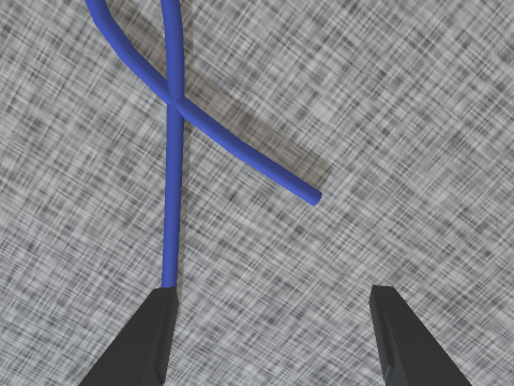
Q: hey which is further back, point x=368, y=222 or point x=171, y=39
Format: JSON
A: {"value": "point x=368, y=222"}
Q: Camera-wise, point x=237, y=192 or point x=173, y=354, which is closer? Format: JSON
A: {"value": "point x=237, y=192"}
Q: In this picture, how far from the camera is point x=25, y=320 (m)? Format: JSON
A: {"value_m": 0.210}
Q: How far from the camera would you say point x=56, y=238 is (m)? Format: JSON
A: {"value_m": 0.195}
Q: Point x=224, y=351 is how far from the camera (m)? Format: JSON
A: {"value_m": 0.213}
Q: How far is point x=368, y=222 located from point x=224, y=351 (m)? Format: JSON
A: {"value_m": 0.090}
